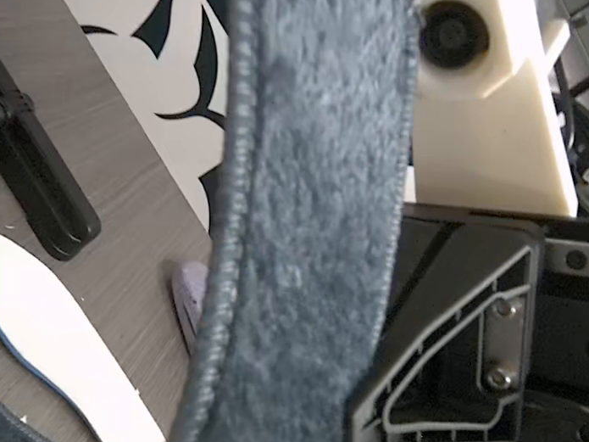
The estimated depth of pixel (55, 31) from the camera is 593 mm.
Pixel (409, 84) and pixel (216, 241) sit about 67 mm from each other.
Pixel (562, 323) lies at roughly 187 mm from the camera.
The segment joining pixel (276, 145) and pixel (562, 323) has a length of 119 mm.
